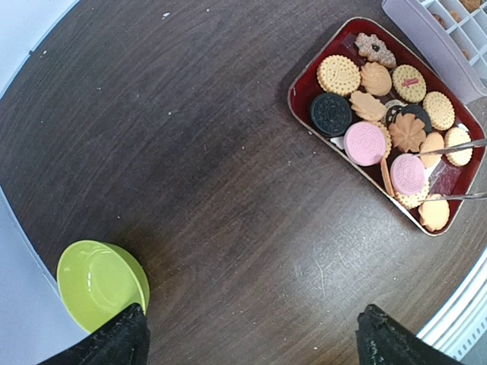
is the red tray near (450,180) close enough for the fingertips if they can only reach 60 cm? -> yes
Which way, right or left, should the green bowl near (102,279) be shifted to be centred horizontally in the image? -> right
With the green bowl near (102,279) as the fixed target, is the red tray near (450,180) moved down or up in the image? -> down
